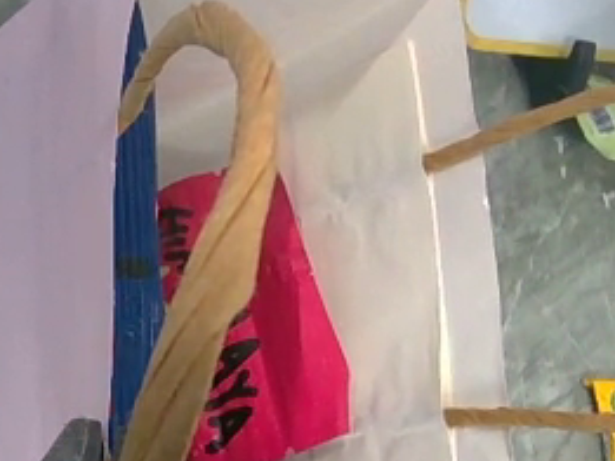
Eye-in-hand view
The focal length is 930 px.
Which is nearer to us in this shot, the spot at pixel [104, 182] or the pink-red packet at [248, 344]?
the spot at pixel [104, 182]
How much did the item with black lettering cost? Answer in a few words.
Can't tell from the photo.
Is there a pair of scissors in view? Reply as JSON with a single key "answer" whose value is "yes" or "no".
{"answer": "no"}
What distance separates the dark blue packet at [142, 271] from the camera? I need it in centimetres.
~17.0 cm
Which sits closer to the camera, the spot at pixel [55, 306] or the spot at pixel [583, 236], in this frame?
the spot at pixel [55, 306]
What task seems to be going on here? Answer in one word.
Bagging
